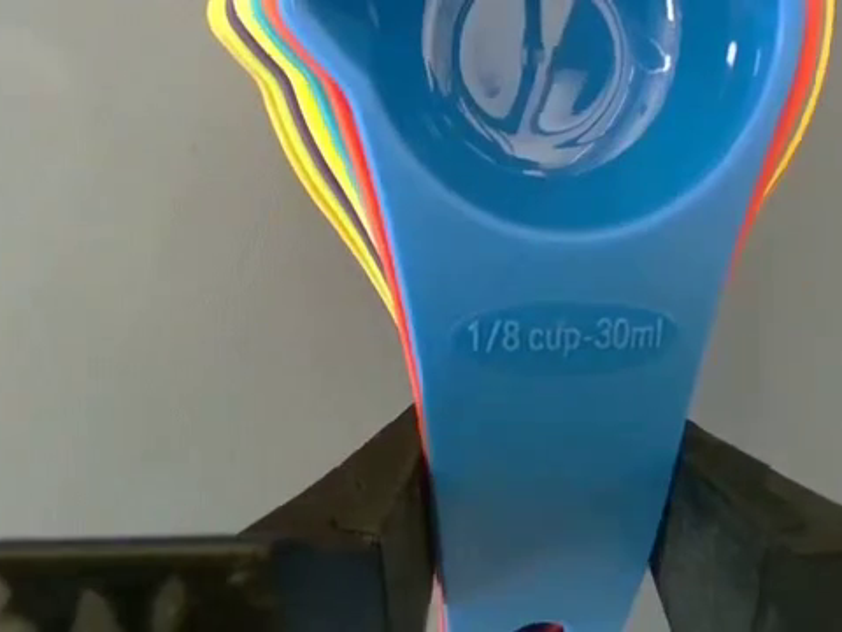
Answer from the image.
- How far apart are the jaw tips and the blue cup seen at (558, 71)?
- 6.2 cm
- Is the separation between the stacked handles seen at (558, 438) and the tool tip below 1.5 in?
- yes
